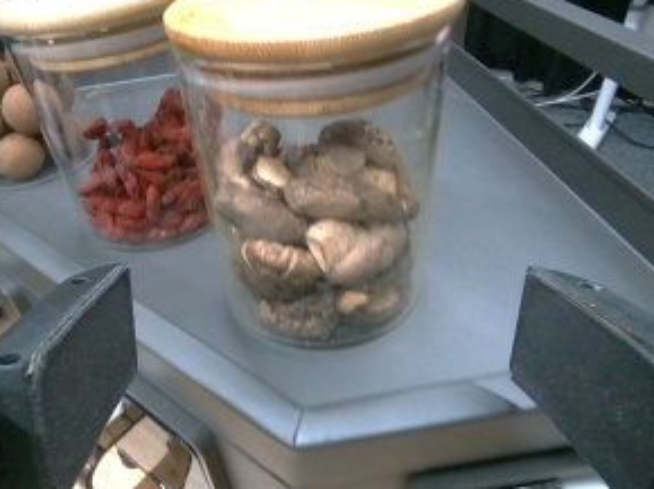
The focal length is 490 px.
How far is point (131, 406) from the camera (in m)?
0.154
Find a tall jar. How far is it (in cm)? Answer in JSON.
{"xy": [312, 61], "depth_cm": 9.1}
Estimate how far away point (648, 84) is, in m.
0.153
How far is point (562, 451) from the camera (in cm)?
11.7
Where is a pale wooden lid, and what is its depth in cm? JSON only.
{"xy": [267, 25], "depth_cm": 9.5}
